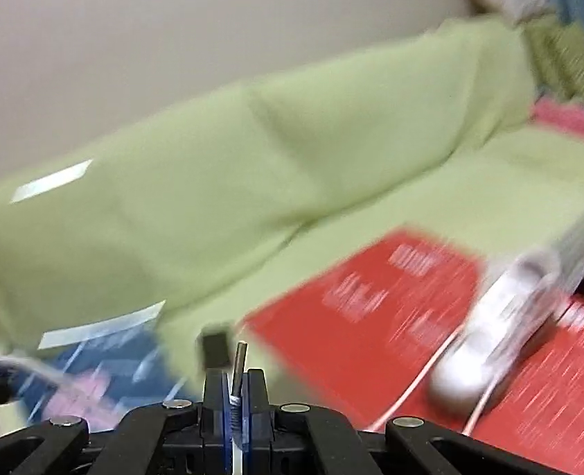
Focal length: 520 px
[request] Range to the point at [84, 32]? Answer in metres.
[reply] It's about 1.366 m away.
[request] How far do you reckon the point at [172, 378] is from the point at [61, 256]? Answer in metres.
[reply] They're about 0.436 m apart.
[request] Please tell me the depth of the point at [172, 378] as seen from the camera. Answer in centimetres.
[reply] I'd estimate 104.9 cm.
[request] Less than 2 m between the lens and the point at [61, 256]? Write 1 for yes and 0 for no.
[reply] 1
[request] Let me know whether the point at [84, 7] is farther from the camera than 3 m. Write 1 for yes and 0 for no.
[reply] 0
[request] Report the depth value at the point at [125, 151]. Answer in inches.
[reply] Somewhere near 51.3 in.
